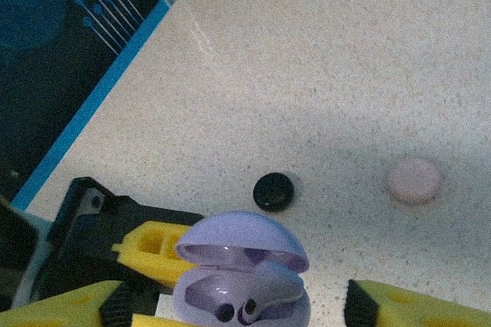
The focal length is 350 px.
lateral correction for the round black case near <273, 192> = right
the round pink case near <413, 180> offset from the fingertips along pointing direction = 0.239 metres
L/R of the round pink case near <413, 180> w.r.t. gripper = right
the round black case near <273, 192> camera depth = 0.409 metres
